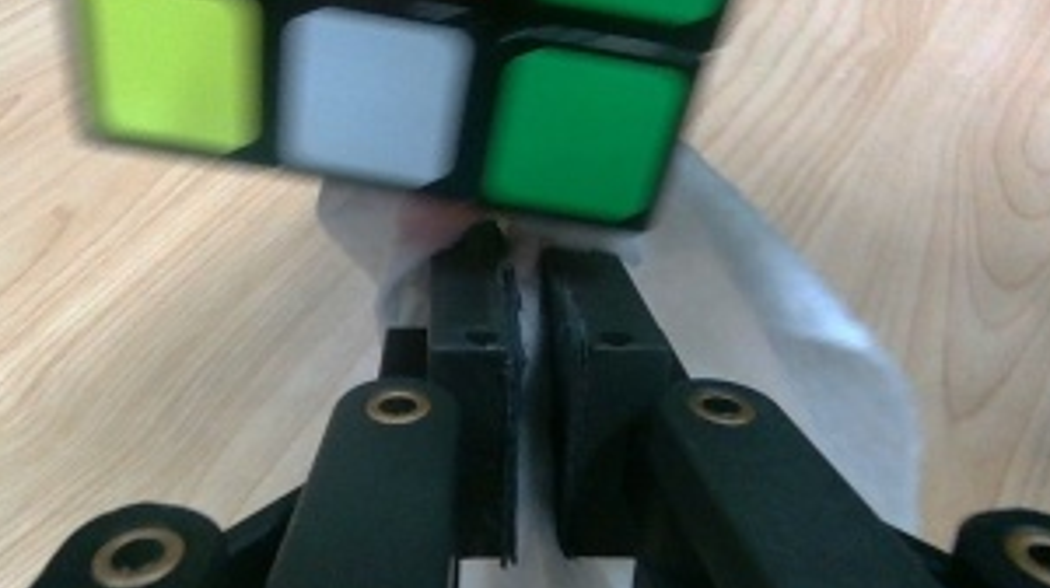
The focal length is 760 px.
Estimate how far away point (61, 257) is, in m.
0.207
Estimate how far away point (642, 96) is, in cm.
10.5
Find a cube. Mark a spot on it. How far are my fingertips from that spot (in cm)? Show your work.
Where the fingertips would meet: pixel (513, 306), depth ≈ 11.2 cm
Cube: pixel (400, 19), depth ≈ 10.1 cm
Forward = object depth − fingertip depth = 10.1 − 11.2 = -1.1 cm
Right of the fingertips ≈ -1.6 cm
Down from the fingertips ≈ -3.9 cm
Total distance = √(forward² + right² + down²) = √((-1.1)² + (-1.6)² + (-3.9)²) = 4.4 cm
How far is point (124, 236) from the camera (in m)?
0.211
